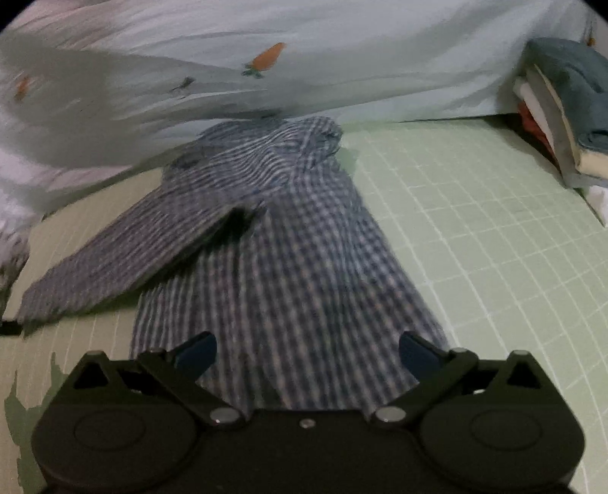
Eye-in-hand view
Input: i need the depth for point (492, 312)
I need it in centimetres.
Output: 19.9
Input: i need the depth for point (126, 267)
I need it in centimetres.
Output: 25.6
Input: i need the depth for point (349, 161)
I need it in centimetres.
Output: 37.9
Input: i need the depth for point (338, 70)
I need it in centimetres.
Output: 36.3
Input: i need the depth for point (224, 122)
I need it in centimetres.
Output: 43.7
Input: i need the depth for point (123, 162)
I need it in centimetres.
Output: 44.5
